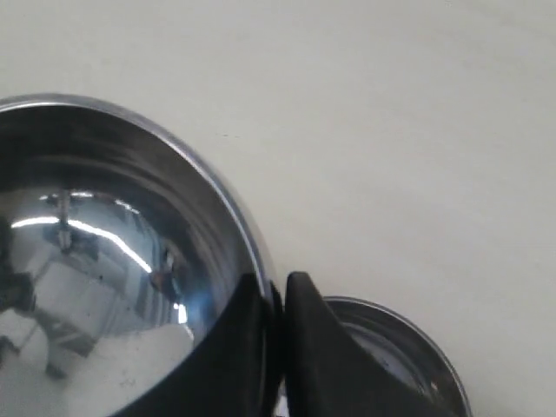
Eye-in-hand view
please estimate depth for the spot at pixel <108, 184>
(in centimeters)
14.7

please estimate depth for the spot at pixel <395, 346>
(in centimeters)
21.7

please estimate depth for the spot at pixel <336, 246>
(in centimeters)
30.0

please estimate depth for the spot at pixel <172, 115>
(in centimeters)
32.7

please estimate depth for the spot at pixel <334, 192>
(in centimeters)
30.9

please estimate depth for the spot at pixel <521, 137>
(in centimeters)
31.5

